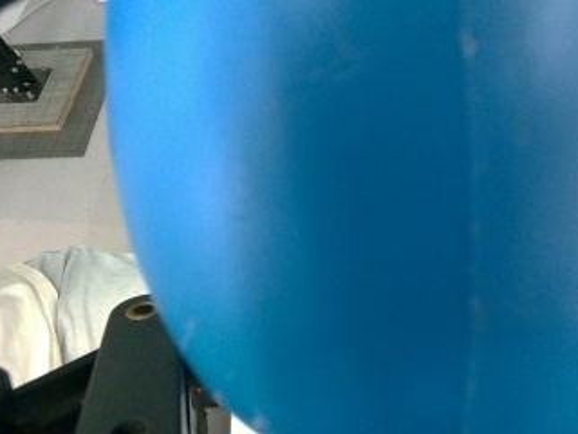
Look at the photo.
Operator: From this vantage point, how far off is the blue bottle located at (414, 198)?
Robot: 4.3 cm
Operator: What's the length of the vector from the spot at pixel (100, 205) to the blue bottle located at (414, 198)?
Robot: 122.5 cm
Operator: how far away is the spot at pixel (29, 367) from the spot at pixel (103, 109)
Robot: 114.0 cm
